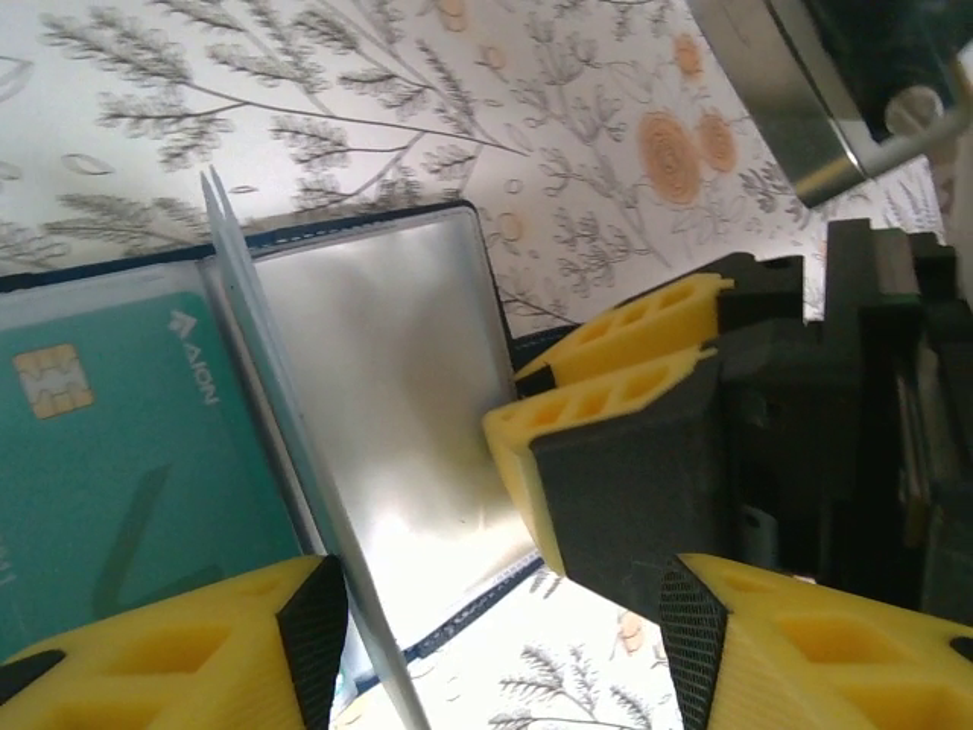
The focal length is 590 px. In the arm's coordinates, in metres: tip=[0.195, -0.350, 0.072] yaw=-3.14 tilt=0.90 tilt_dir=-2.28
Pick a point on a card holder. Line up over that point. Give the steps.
Card holder: at (399, 396)
Spot straight below the gripper: (359, 553)
Gap right in the image ≈ 0.008 m
Gap up in the image ≈ 0.036 m
Image right, in the arm's axes = (cos(yaw), sin(yaw)) = (cos(-3.14), sin(-3.14)) = (-1.000, -0.002)
Image up, in the arm's axes = (-sin(yaw), cos(yaw)) = (0.002, -1.000)
Move = gap right × image right + gap up × image up = 0.008 × (-1.000, -0.002) + 0.036 × (0.002, -1.000) = (-0.008, -0.036) m
Goal = tip + move = (0.195, -0.350) + (-0.008, -0.036) = (0.187, -0.386) m
Distance to move = √((-0.008)² + (-0.036)²) = 0.037 m
Lined up before the move (within 0.02 m)? 0.037 ≥ 0.02, so no
